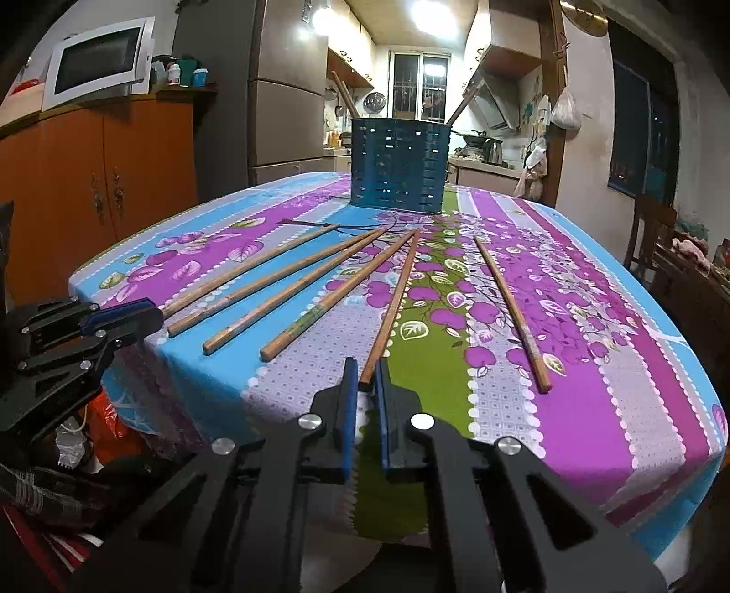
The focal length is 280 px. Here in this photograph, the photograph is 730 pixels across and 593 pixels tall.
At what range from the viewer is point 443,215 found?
1.333 ft

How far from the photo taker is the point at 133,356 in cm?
14.8

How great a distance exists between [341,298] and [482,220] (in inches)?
12.78

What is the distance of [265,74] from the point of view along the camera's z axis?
0.734 meters

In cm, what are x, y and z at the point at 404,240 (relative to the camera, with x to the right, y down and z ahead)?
(4.0, -6.5, 29.3)

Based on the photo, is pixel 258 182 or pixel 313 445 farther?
pixel 258 182

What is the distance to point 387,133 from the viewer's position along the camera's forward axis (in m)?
0.353

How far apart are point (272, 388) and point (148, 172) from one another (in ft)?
3.256

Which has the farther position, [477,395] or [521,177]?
[521,177]

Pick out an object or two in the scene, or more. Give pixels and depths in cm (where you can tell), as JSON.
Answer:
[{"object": "wooden cabinet", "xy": [105, 183]}, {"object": "darker chopstick", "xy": [395, 304], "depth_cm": 18.7}, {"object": "microwave", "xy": [98, 59]}]

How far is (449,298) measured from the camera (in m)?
0.200

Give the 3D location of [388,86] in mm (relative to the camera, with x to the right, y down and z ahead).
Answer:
(271, -2794, 2838)

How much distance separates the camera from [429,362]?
0.144 m

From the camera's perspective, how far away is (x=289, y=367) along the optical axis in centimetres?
13.7

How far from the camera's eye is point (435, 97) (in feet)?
9.429

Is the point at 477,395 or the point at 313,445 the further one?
the point at 477,395

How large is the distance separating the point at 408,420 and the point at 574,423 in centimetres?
9.8

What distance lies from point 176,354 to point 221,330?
33 millimetres
